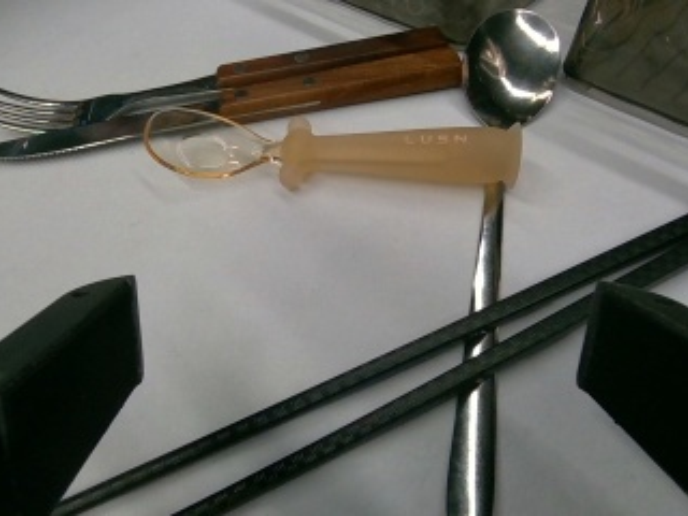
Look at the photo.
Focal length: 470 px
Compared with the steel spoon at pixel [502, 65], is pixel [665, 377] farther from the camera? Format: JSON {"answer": false}
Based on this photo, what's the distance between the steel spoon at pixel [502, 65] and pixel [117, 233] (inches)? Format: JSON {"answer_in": 5.9}
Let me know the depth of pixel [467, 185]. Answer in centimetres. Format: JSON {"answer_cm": 16.1}
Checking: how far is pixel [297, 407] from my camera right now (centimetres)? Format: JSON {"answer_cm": 11.8}
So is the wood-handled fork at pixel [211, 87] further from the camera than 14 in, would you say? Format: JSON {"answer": false}
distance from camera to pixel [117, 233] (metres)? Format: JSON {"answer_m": 0.157}
